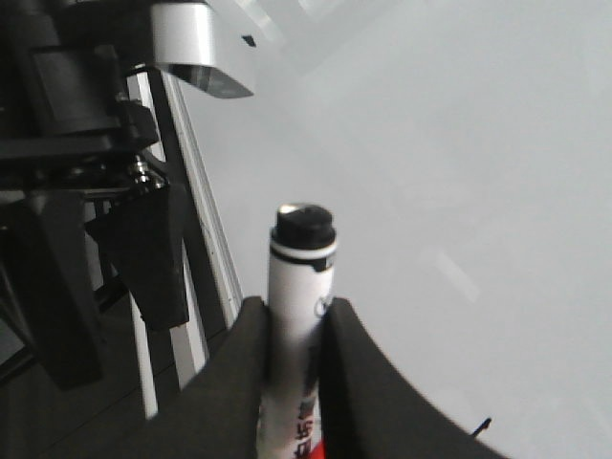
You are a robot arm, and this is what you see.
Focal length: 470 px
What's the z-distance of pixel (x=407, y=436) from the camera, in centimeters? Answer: Around 6.6cm.
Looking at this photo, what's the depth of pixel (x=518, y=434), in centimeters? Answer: It's 24.0cm away.
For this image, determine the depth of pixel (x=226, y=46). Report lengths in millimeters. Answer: Somewhere near 196mm.
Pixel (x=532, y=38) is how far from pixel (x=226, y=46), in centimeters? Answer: Roughly 23.9cm in a straight line.
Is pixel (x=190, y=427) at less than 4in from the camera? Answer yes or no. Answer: Yes
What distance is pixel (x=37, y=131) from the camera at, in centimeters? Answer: Estimated at 17.6cm.
